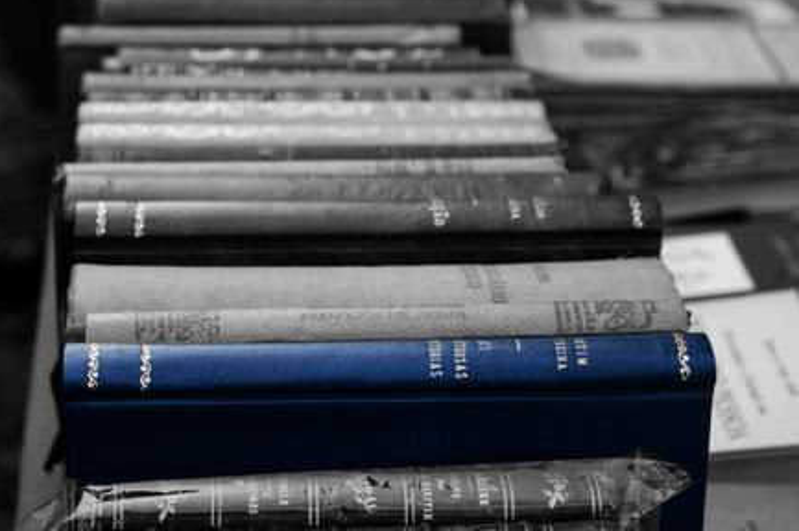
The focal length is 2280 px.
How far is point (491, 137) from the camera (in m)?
0.921
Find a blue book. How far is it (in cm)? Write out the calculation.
Pixel: (384, 367)
Endpoints: (63, 373), (711, 362)
Size in pixels = sqrt((711 - 63)^2 + (373 - 362)^2) = 648 px
Physical size ≈ 21.8 cm
Distance from the camera = focal length * physical size / size in pixels = 2280 * 21.8 / 648 = 76.7 cm
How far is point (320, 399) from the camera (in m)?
0.767
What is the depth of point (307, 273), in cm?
81.1
